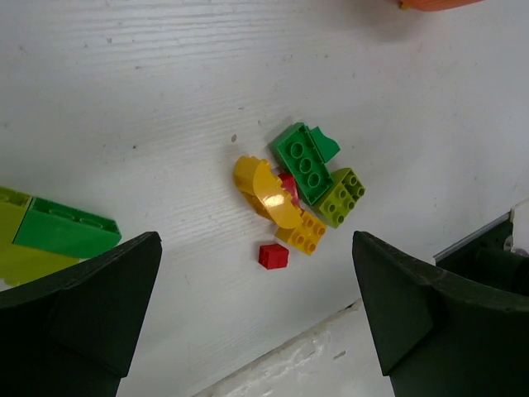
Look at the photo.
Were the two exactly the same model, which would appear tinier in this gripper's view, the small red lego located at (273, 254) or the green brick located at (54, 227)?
the small red lego

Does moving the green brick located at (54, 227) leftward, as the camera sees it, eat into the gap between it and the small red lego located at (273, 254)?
no

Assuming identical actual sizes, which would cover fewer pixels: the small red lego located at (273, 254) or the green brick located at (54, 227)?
the small red lego

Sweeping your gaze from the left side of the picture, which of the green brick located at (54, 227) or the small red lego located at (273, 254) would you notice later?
the small red lego

